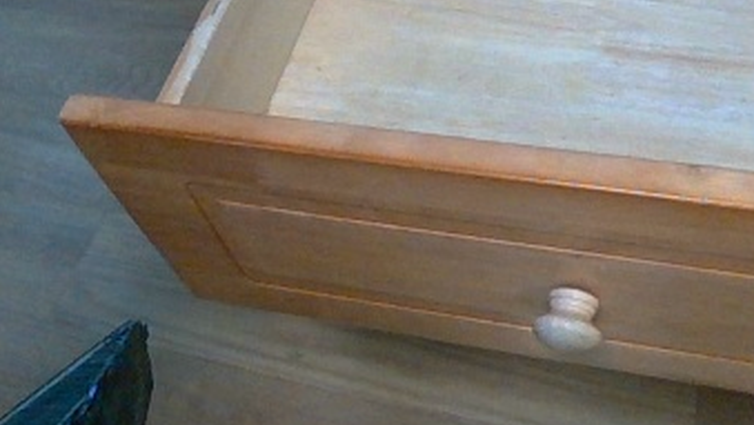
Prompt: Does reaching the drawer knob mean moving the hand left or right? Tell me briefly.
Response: Right, no doubt.

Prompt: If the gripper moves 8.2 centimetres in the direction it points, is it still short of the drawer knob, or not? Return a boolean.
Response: true

